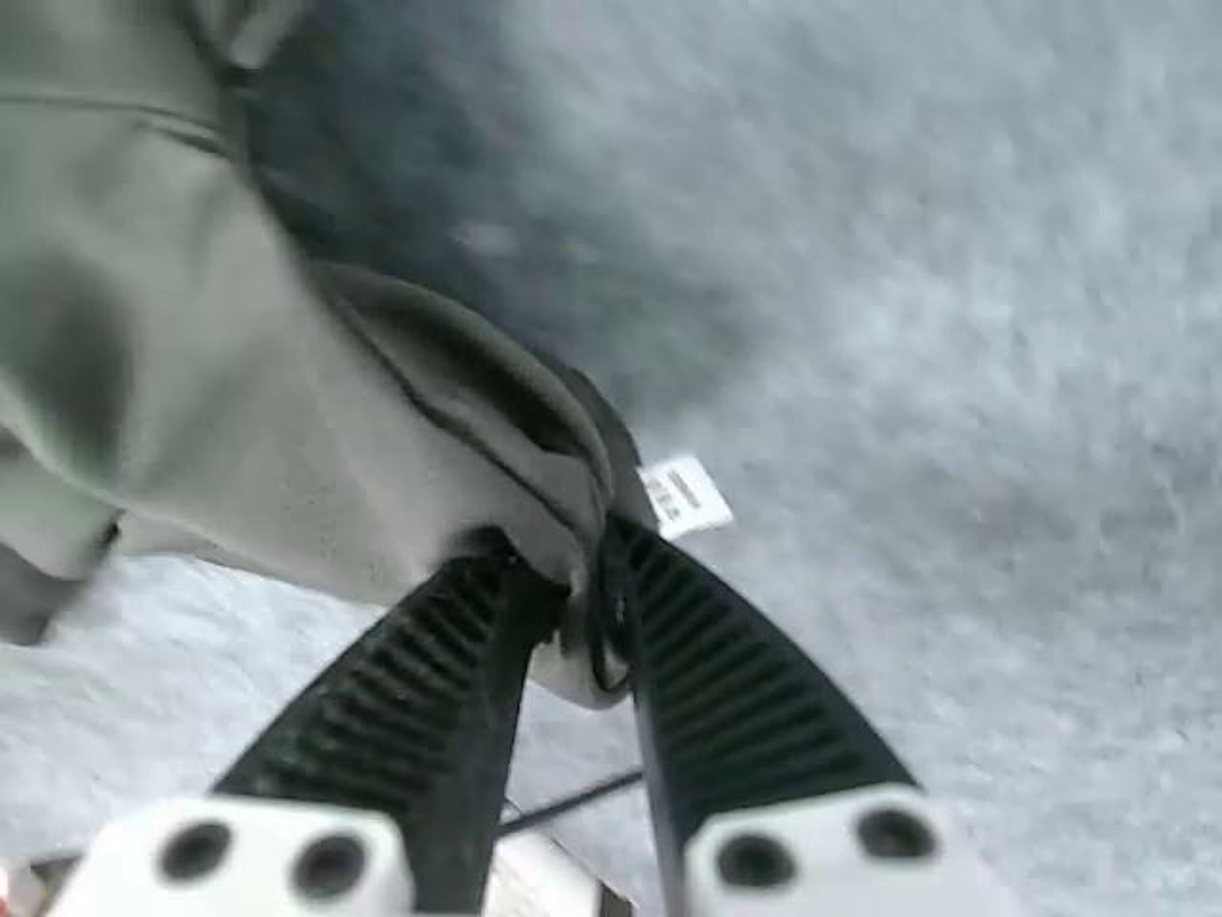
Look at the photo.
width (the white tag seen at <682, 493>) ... 1.5 cm
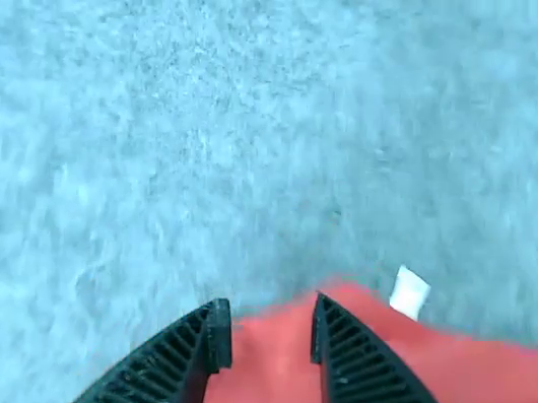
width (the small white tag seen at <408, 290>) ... 1.3 cm
